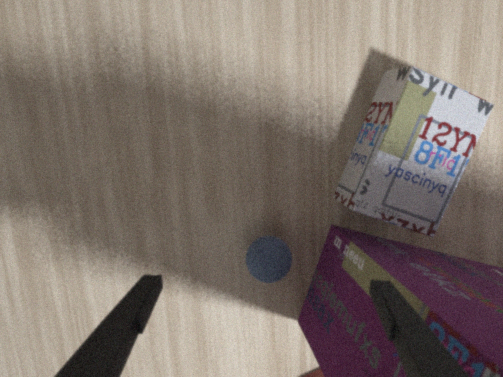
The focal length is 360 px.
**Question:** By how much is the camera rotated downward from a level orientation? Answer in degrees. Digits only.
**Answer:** 74

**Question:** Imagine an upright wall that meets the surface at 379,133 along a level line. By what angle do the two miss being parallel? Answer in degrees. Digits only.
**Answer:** 1

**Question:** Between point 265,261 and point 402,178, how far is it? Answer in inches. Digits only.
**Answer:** 3.7

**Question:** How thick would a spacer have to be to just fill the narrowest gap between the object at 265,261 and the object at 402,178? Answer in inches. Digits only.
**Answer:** 1.7

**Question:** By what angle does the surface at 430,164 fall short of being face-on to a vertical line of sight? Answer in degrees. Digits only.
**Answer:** 0

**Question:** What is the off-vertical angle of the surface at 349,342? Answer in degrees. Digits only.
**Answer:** 0

